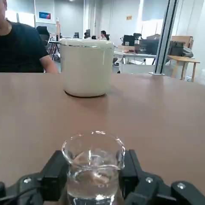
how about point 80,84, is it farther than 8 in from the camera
yes
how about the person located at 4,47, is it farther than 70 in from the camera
no
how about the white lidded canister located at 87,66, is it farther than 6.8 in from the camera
yes
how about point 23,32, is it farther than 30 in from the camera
yes
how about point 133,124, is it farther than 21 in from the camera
no
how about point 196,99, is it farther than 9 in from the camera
yes
